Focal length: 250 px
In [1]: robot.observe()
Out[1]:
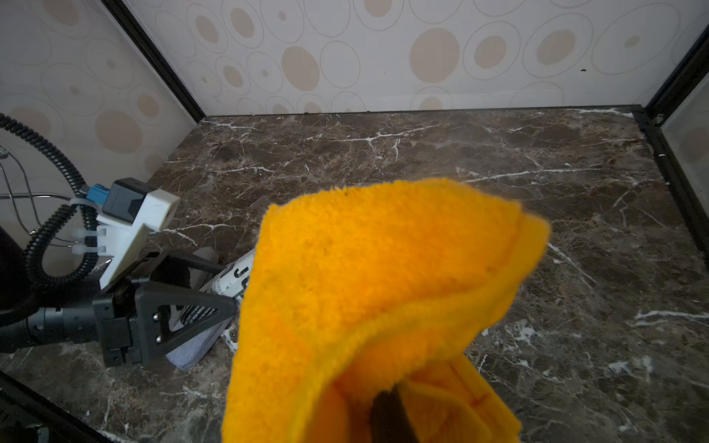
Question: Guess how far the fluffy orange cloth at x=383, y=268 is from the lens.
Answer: 2.9 inches.

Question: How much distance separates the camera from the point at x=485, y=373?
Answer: 11.9 inches.

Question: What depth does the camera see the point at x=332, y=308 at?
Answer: 2.9 inches.

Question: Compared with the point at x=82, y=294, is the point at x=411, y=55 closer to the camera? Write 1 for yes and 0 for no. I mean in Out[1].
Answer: 0

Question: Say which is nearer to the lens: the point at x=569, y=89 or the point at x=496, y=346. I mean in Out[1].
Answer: The point at x=496, y=346.

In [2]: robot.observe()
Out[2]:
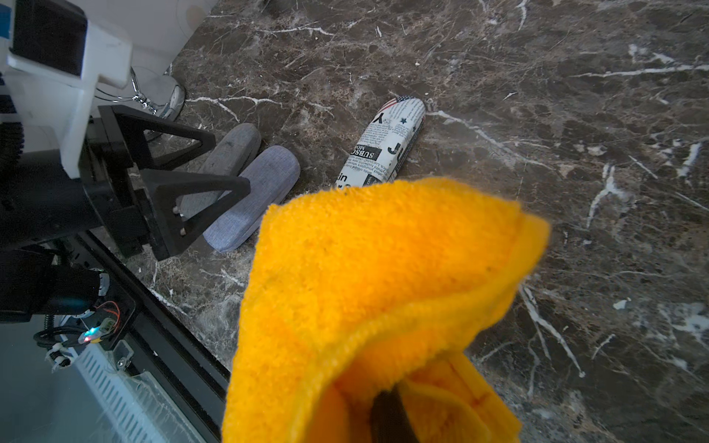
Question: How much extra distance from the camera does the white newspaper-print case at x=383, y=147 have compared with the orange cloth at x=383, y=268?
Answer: 8.7 inches.

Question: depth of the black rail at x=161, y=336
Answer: 13.5 inches.

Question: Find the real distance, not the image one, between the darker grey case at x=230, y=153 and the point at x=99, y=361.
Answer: 13.1 inches.

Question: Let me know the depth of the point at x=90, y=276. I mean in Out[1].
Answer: 9.3 inches.

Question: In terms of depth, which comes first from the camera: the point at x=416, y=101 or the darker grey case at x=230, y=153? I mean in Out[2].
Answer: The point at x=416, y=101.

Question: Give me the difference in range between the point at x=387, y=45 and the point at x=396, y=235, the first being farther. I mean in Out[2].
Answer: 12.8 inches.

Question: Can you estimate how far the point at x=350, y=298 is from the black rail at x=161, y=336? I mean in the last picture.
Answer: 15.7 inches.

